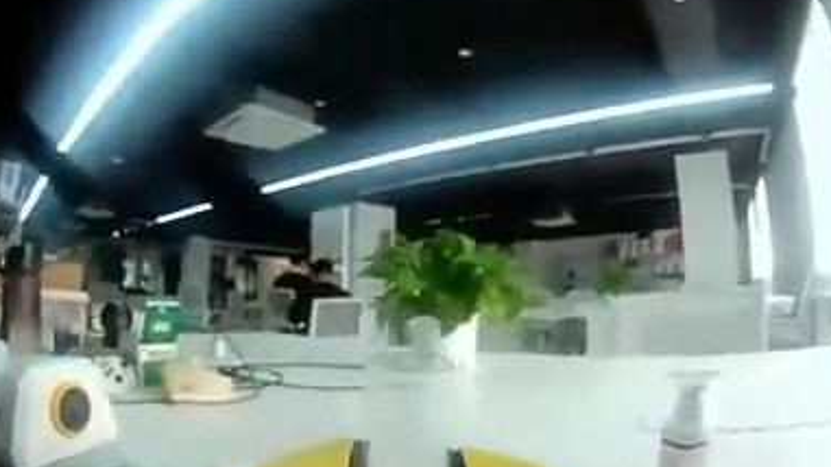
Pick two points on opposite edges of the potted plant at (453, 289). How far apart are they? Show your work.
True span ≈ 29.3 cm
Edge pixels: (384, 247), (499, 318)
Span in the image = √((499 − 384)² + (318 − 247)²) = 135 px
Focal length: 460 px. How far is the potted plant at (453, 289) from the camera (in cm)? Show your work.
Depth = focal length × true span / span in the image = 460 × 29.3 / 135 = 99.8 cm
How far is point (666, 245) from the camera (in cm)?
509.8
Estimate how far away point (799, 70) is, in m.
2.91
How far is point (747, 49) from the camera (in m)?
2.89
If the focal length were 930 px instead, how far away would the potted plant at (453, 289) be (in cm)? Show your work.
Depth = focal length × true span / span in the image = 930 × 29.3 / 135 = 201.8 cm
